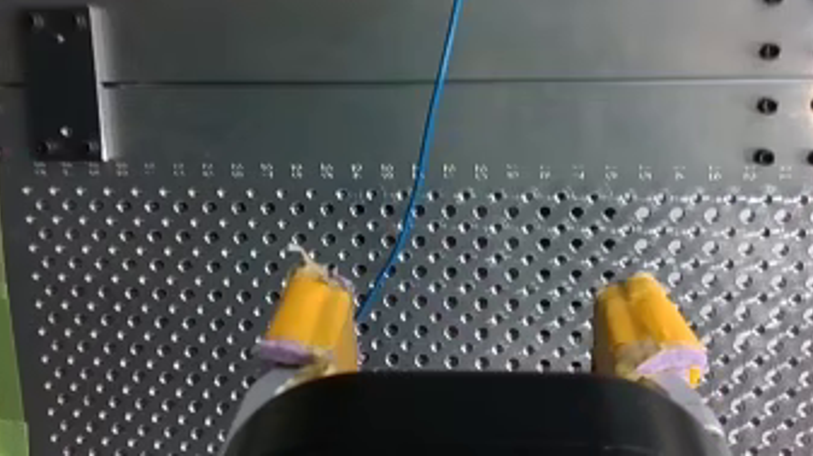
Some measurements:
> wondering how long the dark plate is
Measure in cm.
9.7 centimeters.
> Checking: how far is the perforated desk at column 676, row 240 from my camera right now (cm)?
44.3 centimeters.
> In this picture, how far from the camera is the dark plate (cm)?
47.4 centimeters.
